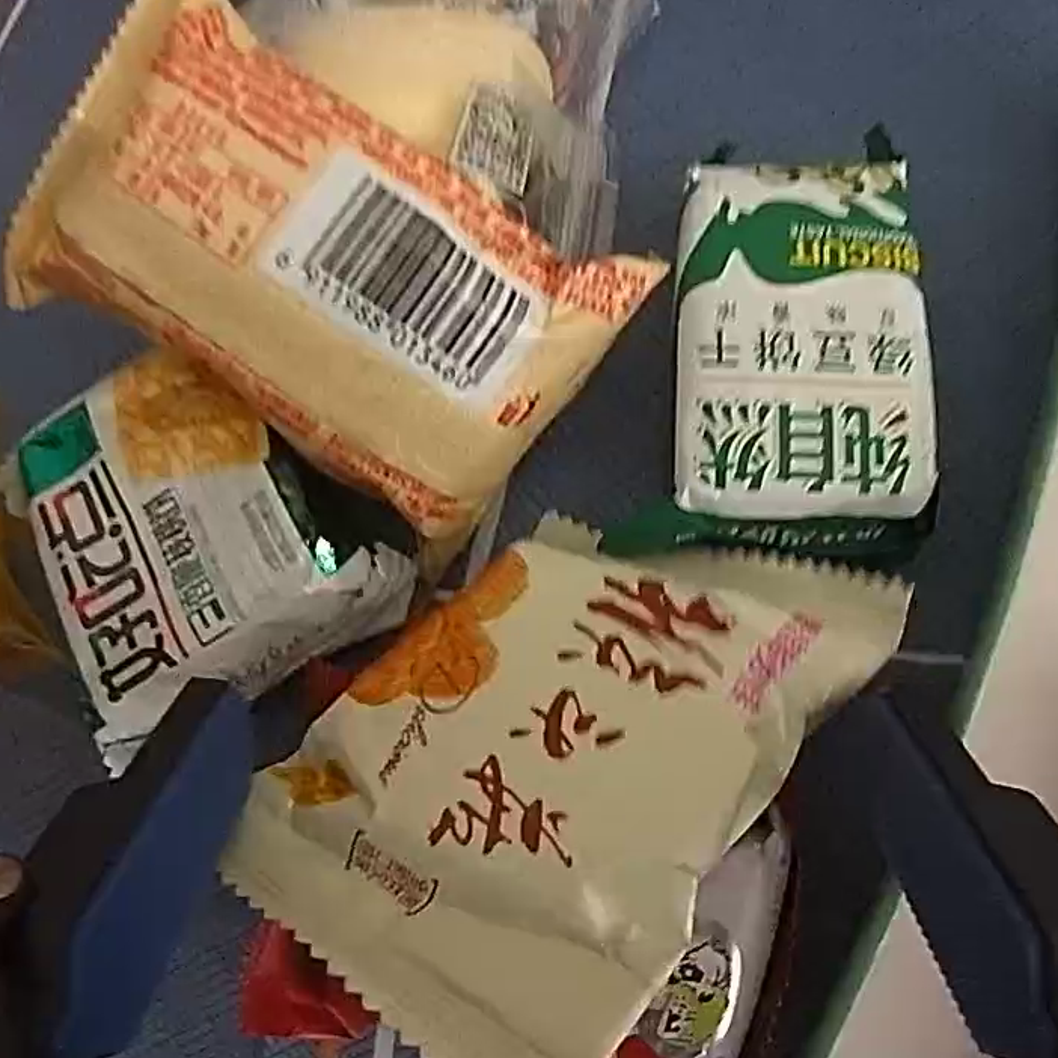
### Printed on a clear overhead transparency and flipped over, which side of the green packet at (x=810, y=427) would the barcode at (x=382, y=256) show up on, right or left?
Right

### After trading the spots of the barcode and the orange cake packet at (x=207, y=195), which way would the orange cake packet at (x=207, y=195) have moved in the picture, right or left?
Right

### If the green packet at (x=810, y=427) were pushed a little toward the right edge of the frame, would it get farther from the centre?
Yes

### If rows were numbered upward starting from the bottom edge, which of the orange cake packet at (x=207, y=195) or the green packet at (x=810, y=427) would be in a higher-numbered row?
The orange cake packet

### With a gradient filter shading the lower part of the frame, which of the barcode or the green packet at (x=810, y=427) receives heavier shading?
The green packet

